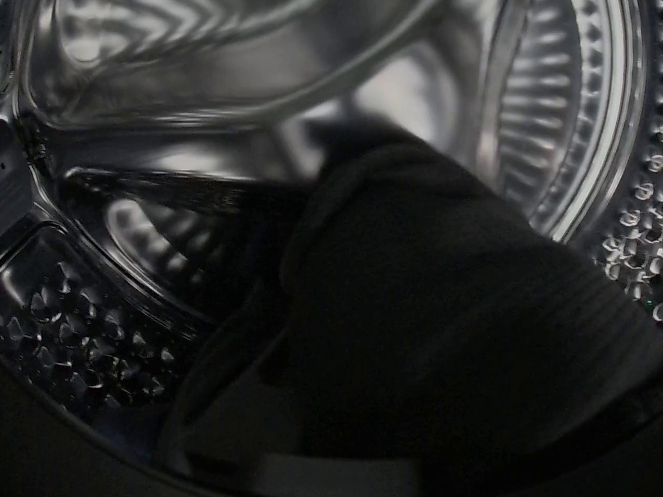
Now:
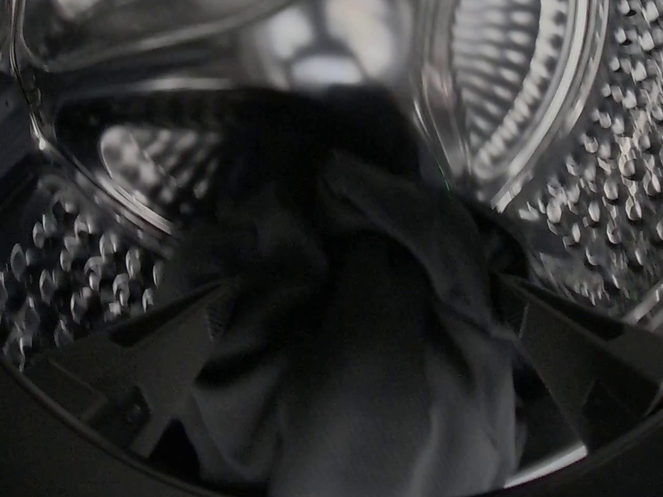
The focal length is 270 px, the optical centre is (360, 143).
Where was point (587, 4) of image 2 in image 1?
[623, 68]
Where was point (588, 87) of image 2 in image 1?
[622, 151]
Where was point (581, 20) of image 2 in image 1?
[617, 86]
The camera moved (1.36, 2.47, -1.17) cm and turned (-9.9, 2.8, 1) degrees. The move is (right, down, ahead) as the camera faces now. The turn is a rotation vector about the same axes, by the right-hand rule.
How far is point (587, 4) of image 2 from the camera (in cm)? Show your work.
Same point in image 1: (623, 68)
Lens distortion: too large to triangulate
Depth by eye ≈ 18.3 cm
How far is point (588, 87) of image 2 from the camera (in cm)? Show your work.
Same point in image 1: (622, 151)
Lens distortion: too large to triangulate
Depth by eye ≈ 21.4 cm
